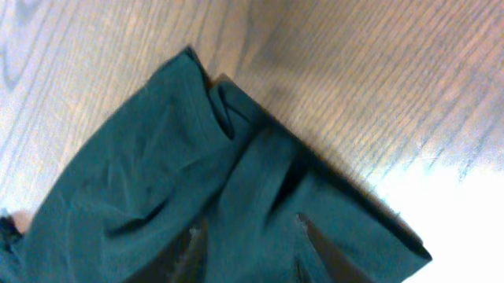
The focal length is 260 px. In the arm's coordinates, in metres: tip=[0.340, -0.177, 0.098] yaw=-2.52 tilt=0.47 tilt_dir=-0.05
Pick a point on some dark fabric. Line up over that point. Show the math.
Dark fabric: pixel (190, 162)
Where the gripper would land: (303, 168)
Gap right in the image ≈ -0.098 m
Gap up in the image ≈ -0.003 m
Image right, in the arm's axes = (cos(yaw), sin(yaw)) = (cos(-2.52), sin(-2.52)) = (-0.813, -0.582)
Image up, in the arm's axes = (-sin(yaw), cos(yaw)) = (0.582, -0.813)
Move = gap right * image right + gap up * image up = -0.098 * (-0.813, -0.582) + (-0.003) * (0.582, -0.813) = (0.078, 0.059) m
New position = tip + move = (0.340, -0.177) + (0.078, 0.059) = (0.418, -0.118) m
Length of the move = sqrt(0.078^2 + 0.059^2) = 0.098 m
Lined up before moving (within 0.02 m)? 0.098 >= 0.02, so no
